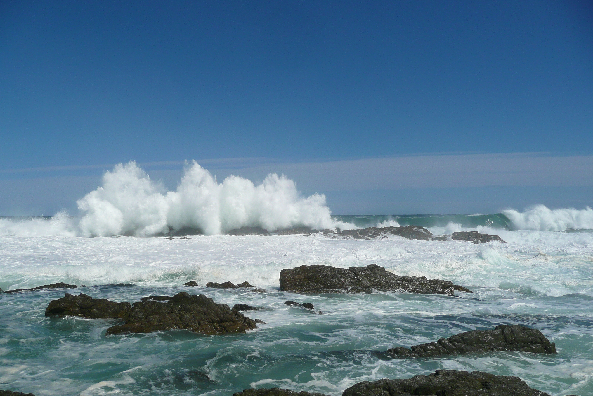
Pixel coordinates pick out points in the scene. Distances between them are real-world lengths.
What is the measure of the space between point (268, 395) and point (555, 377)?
3911mm

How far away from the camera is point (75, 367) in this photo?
529cm

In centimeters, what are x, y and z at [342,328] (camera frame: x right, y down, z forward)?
(91, 256, 721)

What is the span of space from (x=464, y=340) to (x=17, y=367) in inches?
262

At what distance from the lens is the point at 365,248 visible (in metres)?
17.0

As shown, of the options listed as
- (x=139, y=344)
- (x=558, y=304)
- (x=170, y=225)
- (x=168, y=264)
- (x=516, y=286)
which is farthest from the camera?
(x=170, y=225)

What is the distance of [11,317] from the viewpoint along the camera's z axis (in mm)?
7746

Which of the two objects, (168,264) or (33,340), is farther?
(168,264)

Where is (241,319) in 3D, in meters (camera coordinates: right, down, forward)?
(-1.07, 2.36, 7.14)

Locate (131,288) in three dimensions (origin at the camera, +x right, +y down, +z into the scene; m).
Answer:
(-4.85, 2.64, 10.76)

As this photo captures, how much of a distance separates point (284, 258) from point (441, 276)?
19.1 ft

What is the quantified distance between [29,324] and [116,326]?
6.42ft

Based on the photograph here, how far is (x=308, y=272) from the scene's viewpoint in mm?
11125

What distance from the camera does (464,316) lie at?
26.3 ft

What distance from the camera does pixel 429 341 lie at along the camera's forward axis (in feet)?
20.8

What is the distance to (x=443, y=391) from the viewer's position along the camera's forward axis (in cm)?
381

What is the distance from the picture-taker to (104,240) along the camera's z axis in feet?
67.9

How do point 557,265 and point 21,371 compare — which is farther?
point 557,265

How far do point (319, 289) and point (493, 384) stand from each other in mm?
6832

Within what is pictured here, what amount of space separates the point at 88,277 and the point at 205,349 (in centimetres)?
804

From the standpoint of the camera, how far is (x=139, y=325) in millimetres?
6883

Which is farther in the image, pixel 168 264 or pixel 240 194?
pixel 240 194

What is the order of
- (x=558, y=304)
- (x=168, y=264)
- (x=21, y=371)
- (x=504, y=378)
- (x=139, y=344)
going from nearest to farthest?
(x=504, y=378) < (x=21, y=371) < (x=139, y=344) < (x=558, y=304) < (x=168, y=264)
